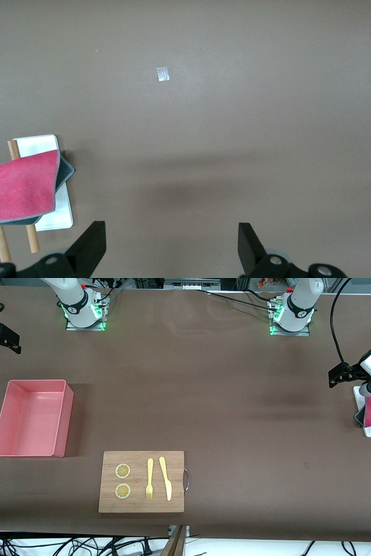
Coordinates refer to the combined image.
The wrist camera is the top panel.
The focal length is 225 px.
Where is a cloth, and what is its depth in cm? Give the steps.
Pixel: (26, 188)
Opposite edges: (37, 153), (37, 221)
Span in pixels = 221 - 153 = 68 px
Physical span ~ 14.1 cm
Distance = focal length * physical span / span in pixels = 225 * 14.1 / 68 = 46.7 cm
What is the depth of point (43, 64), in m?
0.52
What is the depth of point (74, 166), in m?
0.55
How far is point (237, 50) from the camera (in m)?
0.51
